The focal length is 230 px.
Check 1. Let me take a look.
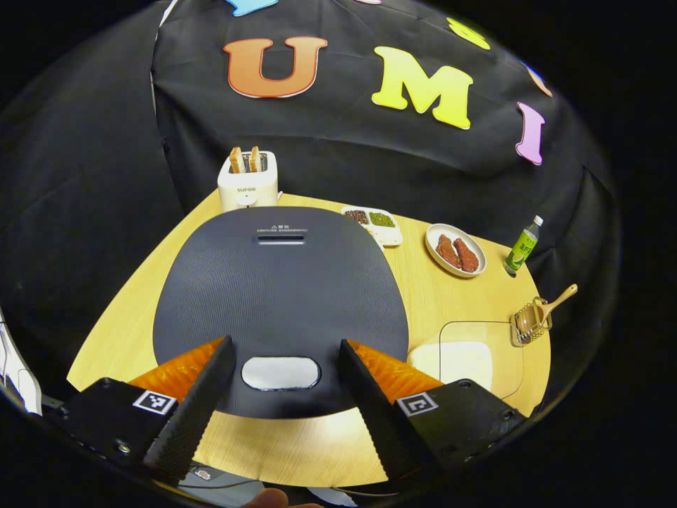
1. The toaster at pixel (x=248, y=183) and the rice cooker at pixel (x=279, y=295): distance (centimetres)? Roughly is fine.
29 centimetres
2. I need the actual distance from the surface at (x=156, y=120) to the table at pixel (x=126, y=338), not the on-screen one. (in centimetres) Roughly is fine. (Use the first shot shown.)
77 centimetres
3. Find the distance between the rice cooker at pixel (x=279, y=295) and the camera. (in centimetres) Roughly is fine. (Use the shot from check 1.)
17 centimetres
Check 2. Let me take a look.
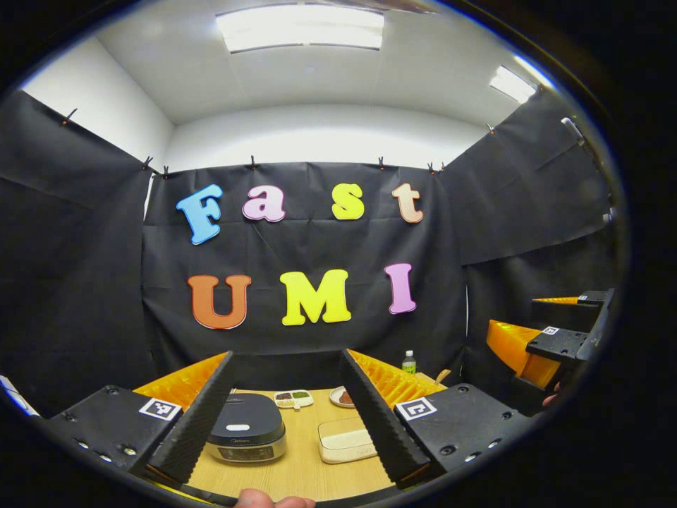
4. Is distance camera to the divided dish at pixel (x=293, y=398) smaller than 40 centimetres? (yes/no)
no
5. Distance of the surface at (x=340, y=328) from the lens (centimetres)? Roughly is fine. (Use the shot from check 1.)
16 centimetres
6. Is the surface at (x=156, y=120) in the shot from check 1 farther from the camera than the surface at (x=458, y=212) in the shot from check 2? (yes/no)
no
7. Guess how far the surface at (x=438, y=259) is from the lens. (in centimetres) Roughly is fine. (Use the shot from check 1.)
50 centimetres
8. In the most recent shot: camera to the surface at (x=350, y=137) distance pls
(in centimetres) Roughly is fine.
196 centimetres
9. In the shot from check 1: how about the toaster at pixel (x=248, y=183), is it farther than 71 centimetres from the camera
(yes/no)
no
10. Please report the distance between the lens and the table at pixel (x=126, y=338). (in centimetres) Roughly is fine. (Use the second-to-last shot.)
23 centimetres
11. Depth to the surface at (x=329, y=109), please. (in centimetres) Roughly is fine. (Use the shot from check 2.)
207 centimetres
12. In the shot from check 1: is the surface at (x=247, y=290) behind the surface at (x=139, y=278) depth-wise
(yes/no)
no
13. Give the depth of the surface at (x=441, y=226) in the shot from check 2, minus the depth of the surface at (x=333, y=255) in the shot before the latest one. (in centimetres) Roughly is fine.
101 centimetres
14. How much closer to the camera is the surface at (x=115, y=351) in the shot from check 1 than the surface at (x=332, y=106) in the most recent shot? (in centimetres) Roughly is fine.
189 centimetres
